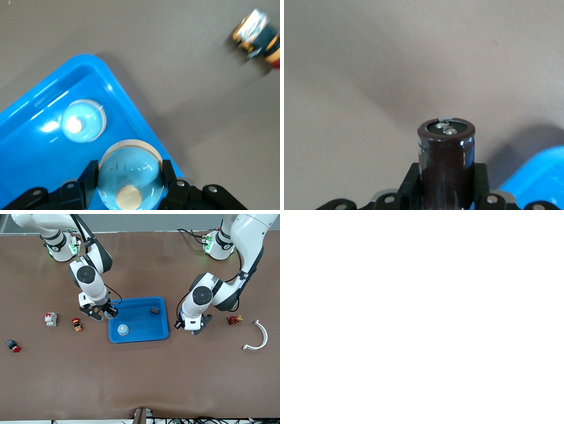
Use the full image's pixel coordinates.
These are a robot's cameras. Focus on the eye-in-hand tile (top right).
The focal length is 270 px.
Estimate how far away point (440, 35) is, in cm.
22.7
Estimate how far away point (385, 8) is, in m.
0.224
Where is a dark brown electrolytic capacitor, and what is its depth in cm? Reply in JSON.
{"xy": [446, 178], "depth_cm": 13.4}
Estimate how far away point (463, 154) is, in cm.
13.5
